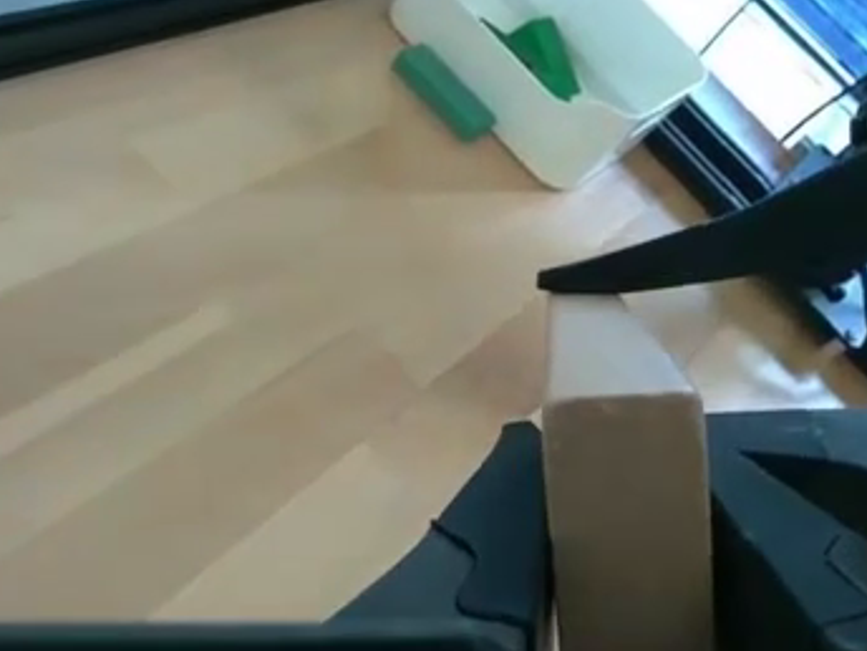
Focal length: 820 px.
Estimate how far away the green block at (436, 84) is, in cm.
55.6
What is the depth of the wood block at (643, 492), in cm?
7.6
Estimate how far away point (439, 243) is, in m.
0.486
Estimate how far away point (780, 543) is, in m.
0.073
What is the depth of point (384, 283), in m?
0.447
